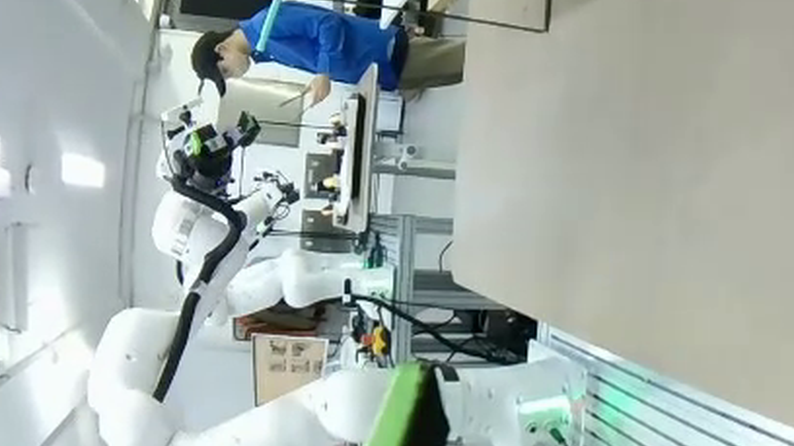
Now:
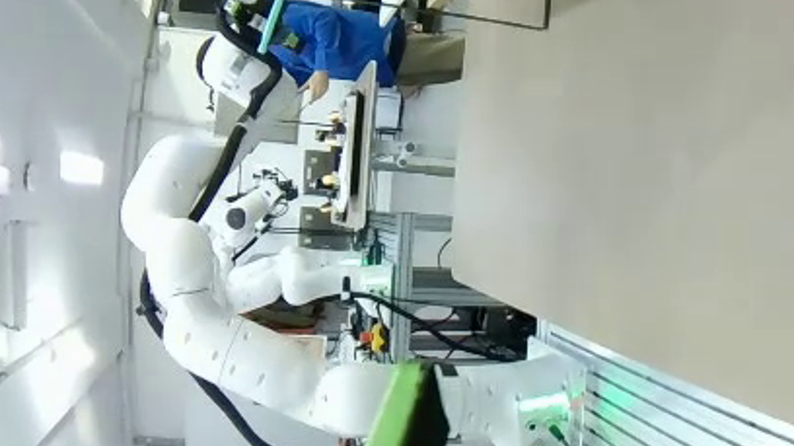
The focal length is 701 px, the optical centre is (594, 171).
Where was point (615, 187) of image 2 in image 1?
[616, 190]
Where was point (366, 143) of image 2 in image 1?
[368, 145]
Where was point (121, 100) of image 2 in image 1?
[122, 102]
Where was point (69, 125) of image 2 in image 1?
[69, 127]
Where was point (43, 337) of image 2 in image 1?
[45, 340]
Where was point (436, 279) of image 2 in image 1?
[437, 282]
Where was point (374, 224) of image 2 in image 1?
[375, 227]
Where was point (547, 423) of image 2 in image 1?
[548, 426]
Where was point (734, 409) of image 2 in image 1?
[735, 412]
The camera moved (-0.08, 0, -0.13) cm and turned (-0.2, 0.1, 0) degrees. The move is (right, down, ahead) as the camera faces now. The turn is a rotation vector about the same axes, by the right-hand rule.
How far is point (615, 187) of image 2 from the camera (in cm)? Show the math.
In image 1: (616, 190)
Lens distortion: small
Without the rotation = (616, 190) rotated by (0.2, -0.1, 0) degrees = (615, 188)
Disparity in y = 188 − 187 = 1 px, too small to triangulate
Depth ≈ 70.3 cm
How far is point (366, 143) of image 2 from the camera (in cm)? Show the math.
In image 1: (368, 145)
Lens distortion: too large to triangulate
Depth ≈ 235.7 cm
